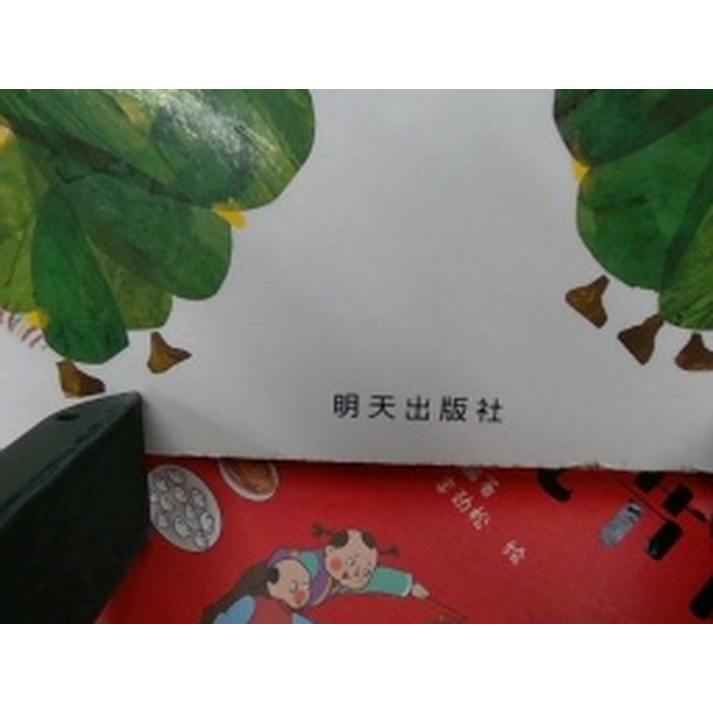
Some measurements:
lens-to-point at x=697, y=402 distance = 0.080 m
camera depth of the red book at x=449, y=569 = 0.091 m
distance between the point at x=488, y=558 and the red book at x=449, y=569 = 0.006 m
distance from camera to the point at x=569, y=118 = 0.072 m
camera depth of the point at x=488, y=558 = 0.092 m
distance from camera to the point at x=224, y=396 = 0.083 m
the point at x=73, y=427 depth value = 0.074 m
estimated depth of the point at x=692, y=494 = 0.097 m
